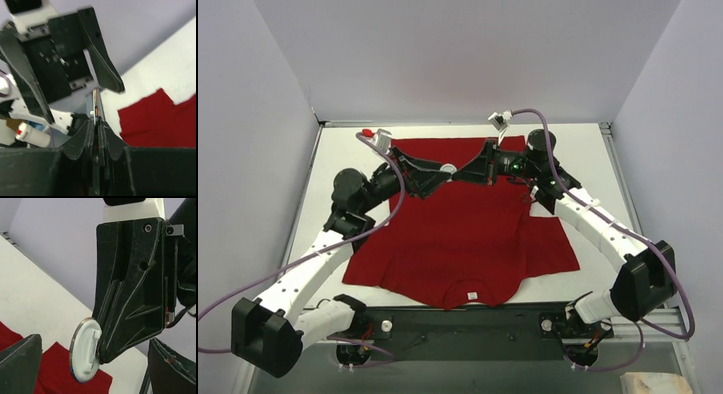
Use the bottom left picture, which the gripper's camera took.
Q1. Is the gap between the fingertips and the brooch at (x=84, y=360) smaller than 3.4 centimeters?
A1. Yes

